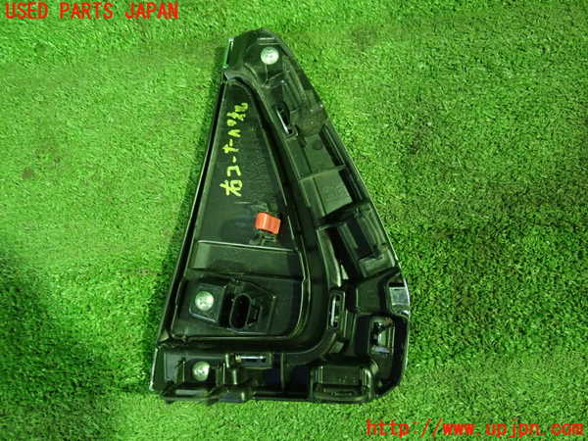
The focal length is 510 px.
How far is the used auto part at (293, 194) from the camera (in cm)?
45.2
